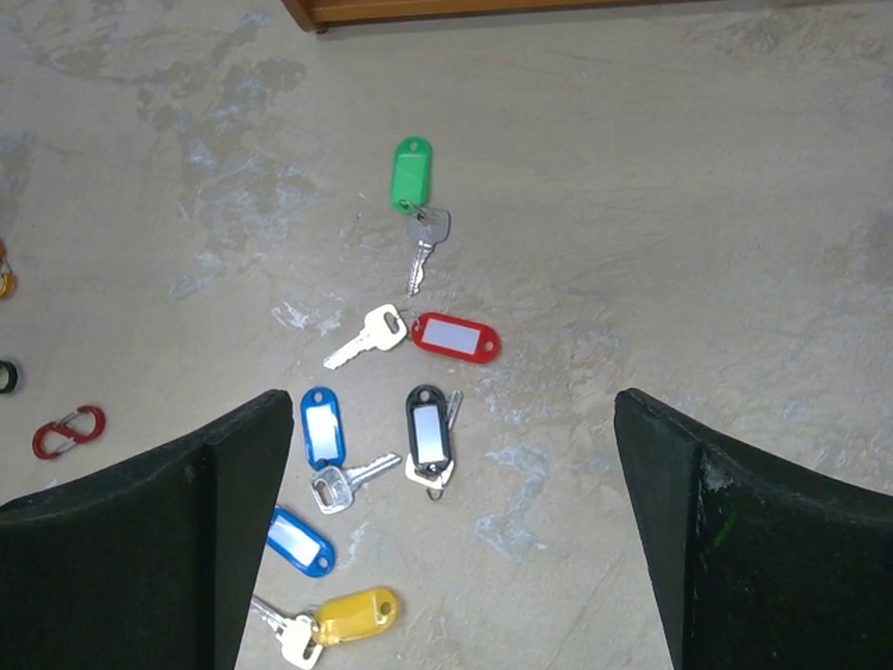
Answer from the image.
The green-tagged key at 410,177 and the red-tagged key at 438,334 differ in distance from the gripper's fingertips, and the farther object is the green-tagged key.
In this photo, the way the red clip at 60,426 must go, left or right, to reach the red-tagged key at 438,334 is right.
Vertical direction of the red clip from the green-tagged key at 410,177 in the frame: down
